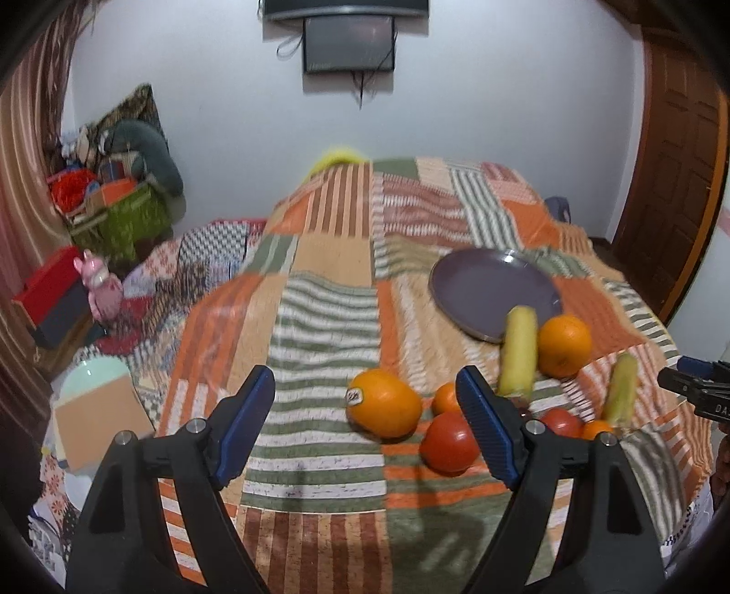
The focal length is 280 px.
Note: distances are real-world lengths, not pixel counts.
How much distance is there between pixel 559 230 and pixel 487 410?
593 millimetres

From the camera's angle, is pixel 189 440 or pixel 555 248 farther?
pixel 555 248

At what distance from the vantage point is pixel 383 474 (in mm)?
179

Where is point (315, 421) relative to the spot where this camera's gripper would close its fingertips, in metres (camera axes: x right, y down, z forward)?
(-0.043, 0.076, 0.094)

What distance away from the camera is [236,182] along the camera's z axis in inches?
48.98

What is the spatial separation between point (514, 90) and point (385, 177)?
120.6cm

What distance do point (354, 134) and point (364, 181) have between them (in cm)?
82.4

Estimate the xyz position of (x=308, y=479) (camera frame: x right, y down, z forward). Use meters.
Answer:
(-0.046, 0.146, 0.184)

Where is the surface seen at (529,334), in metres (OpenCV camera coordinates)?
(0.164, 0.040, 0.245)

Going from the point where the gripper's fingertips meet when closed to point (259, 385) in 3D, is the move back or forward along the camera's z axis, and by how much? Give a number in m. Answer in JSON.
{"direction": "back", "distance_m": 0.034}

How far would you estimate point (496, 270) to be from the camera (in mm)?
390

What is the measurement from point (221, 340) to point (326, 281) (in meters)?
0.165

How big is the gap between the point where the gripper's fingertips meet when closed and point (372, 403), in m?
0.077

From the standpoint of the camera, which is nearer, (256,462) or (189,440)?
(189,440)

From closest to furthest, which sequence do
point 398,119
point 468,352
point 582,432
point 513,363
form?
point 582,432 < point 513,363 < point 468,352 < point 398,119

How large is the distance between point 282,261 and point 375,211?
21.3 cm

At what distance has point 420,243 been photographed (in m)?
0.476

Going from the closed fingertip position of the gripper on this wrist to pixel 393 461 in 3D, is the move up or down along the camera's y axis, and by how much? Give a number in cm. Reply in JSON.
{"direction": "down", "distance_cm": 9.4}

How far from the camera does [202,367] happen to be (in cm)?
24.2

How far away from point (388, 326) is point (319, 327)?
0.081 meters

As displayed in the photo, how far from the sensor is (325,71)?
0.927 metres

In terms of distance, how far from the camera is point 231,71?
0.878 meters

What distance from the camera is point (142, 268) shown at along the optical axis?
0.716 meters

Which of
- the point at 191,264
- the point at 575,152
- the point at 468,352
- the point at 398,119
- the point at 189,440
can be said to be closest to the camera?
the point at 189,440

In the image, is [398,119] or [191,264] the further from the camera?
[398,119]

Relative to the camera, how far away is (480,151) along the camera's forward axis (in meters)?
1.258

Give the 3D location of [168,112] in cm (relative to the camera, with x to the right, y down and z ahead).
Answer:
(-99.8, -92.0, 91.9)
